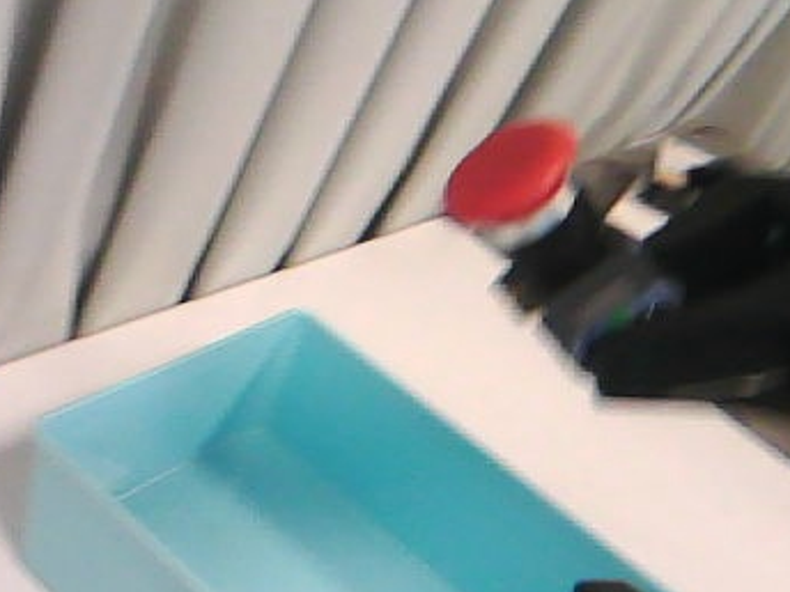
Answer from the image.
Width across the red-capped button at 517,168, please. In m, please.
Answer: Maybe 0.035 m.
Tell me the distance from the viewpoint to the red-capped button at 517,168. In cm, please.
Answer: The depth is 28.2 cm.
